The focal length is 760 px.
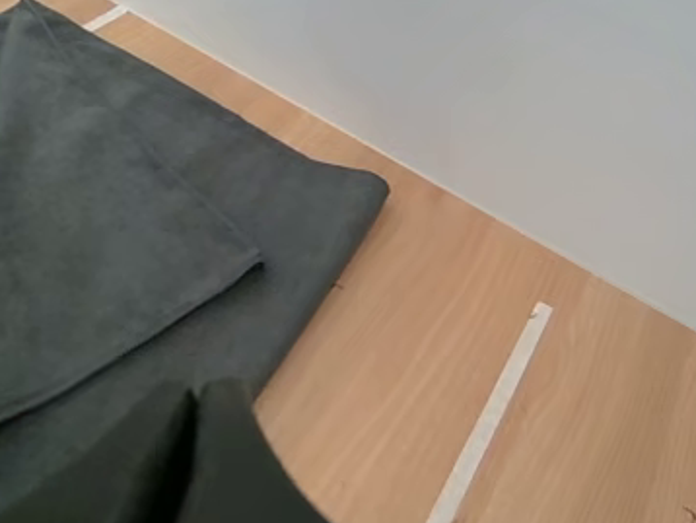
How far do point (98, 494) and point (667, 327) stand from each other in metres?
0.562

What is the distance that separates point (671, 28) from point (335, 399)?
0.990 feet

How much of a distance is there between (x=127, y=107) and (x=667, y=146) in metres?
0.392

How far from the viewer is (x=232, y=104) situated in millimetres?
618

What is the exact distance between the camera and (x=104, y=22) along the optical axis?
0.645m

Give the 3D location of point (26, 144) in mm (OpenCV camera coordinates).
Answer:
(-233, -84, 524)

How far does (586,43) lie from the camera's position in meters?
0.488

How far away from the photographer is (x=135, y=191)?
1.707 ft

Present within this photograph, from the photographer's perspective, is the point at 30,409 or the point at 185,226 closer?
the point at 30,409

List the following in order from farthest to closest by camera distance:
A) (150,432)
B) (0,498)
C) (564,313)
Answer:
1. (564,313)
2. (0,498)
3. (150,432)

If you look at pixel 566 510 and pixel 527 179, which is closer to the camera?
pixel 566 510

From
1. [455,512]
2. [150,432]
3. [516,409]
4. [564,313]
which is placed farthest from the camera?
[564,313]

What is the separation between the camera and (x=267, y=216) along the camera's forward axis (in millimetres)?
538

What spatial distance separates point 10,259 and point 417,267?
0.906 feet

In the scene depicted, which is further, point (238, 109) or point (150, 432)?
point (238, 109)

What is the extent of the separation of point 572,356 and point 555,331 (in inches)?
0.84

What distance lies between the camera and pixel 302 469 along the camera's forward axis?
42.7 cm

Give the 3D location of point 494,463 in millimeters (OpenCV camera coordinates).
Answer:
(86, 119, 463)

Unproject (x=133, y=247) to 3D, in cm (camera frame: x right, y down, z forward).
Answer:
(-14.2, -0.9, 48.8)

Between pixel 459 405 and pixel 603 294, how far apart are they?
170 millimetres

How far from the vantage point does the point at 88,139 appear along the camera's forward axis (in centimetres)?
54.2

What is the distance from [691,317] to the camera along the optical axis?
57.7 centimetres

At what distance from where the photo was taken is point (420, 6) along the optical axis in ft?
1.732
